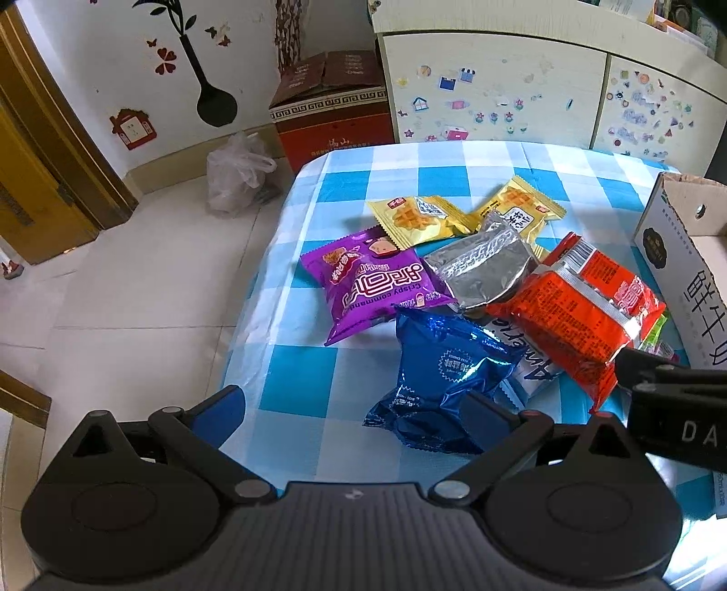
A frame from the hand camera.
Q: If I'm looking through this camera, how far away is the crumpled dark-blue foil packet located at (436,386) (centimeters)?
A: 17.8 centimeters, roughly.
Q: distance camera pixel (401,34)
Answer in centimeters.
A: Close to 25.9 centimeters.
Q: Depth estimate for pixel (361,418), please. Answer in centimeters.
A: Close to 22.6 centimeters.
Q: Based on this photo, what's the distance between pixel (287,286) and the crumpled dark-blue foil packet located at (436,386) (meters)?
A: About 0.172 meters, straight-line.
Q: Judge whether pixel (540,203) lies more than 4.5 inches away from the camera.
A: Yes
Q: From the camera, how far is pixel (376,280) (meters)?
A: Roughly 0.234 meters.
